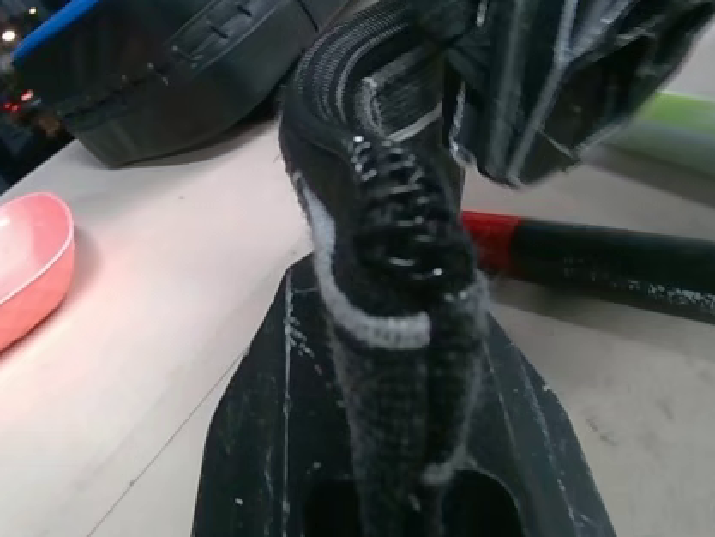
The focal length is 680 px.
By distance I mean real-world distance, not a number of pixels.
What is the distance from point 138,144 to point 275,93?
4.23 inches

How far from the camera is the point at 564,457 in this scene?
0.068m

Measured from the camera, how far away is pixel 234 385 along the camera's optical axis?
0.073m

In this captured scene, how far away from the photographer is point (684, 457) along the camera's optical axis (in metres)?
0.154

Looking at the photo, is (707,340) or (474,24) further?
(707,340)

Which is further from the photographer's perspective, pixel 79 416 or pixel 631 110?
pixel 79 416

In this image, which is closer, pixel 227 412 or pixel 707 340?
pixel 227 412

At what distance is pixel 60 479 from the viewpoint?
0.237 meters

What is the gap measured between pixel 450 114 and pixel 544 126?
12 millimetres

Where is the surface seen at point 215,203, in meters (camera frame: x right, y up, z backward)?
(-0.080, 0.037, -0.375)

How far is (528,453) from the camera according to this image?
0.216 feet

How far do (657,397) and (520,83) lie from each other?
0.116 m

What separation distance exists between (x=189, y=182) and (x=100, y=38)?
0.328 ft

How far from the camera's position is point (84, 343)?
1.021ft

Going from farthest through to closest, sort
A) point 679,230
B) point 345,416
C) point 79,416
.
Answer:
1. point 79,416
2. point 679,230
3. point 345,416

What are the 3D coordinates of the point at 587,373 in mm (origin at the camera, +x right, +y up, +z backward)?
(59, -27, -182)

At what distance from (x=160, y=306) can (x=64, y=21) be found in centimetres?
20.4

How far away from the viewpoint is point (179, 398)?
24.6 centimetres

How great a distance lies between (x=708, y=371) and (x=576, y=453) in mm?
115

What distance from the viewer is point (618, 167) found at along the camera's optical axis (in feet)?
0.797

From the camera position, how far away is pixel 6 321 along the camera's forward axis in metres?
0.308

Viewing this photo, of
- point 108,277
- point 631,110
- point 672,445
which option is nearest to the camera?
point 631,110

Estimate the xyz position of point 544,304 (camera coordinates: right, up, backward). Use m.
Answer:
(0.055, -0.010, -0.208)
